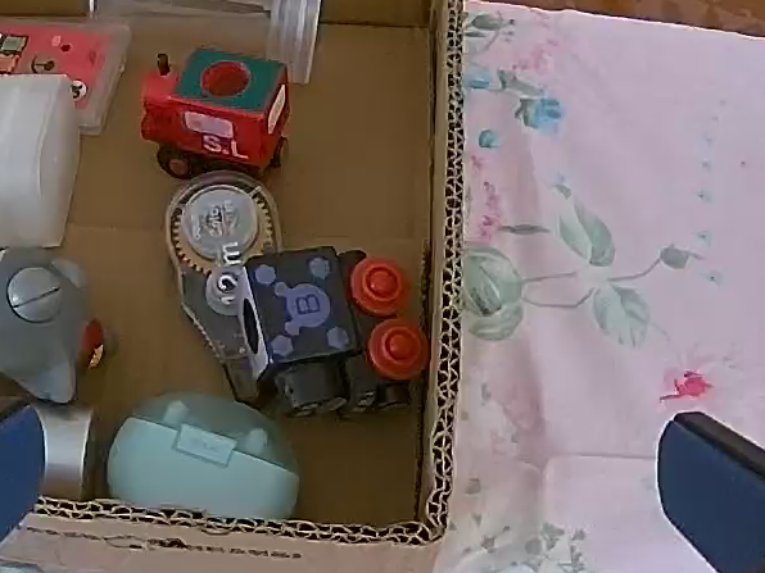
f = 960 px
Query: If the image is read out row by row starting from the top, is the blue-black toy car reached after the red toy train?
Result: Yes.
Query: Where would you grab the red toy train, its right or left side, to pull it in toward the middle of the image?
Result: Right.
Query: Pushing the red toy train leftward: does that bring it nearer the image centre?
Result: No.
